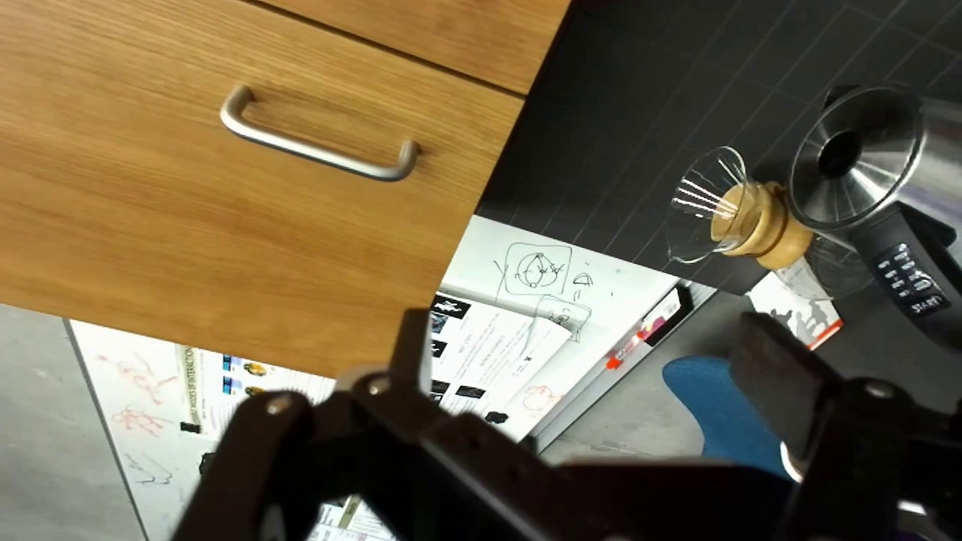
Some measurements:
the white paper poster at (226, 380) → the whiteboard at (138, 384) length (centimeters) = 32.0
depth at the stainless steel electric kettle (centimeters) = 39.5
